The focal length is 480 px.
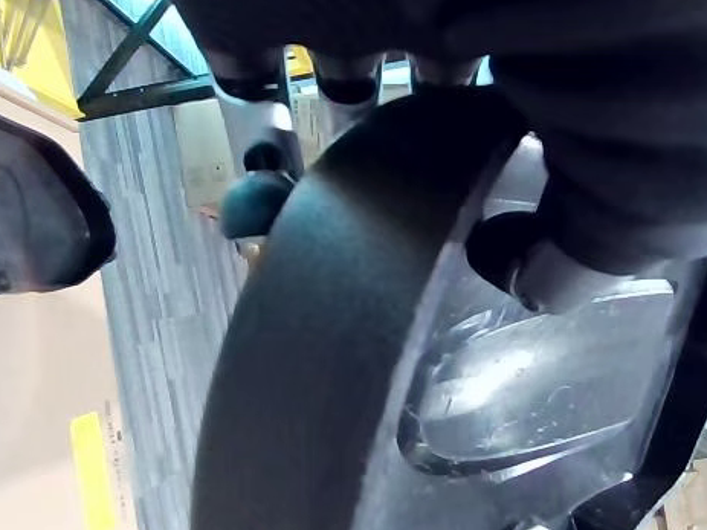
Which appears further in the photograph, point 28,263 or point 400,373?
point 28,263

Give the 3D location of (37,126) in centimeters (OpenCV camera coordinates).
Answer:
(-23.7, -10.3, 39.5)

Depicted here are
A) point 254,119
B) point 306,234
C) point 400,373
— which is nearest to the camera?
point 400,373

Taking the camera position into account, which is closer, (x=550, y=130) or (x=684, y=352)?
(x=550, y=130)

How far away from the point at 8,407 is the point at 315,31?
361 mm

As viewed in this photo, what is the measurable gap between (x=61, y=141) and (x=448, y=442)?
409 millimetres

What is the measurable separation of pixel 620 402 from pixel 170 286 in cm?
142.5

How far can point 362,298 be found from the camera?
7.9cm

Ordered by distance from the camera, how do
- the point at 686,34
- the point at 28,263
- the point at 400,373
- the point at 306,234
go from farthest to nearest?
the point at 28,263, the point at 306,234, the point at 400,373, the point at 686,34

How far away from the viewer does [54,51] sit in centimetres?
91.7

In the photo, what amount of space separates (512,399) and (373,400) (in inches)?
5.46

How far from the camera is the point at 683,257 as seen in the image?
0.230ft

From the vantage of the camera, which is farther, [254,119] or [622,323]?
[622,323]

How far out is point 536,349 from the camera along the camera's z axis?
0.195m

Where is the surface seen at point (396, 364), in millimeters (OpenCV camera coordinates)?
(7, 15, 71)

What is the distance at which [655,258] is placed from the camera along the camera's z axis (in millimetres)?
72

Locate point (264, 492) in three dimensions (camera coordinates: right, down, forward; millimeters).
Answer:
(-15, 39, 81)

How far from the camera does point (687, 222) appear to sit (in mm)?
61

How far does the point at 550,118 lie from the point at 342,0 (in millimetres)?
34

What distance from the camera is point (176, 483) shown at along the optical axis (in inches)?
52.41

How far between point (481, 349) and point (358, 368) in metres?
0.112

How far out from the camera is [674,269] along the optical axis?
249 mm

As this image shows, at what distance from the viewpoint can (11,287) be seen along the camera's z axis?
334mm
